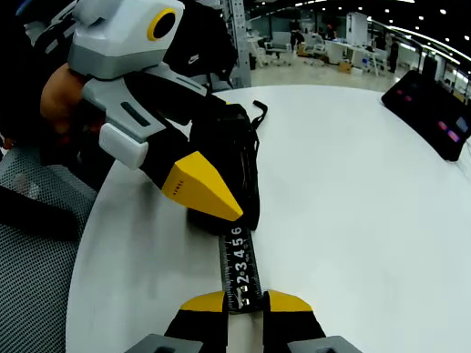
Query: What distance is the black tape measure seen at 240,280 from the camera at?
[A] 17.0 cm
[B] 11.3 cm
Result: B
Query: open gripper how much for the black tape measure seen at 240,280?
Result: 2.3 cm
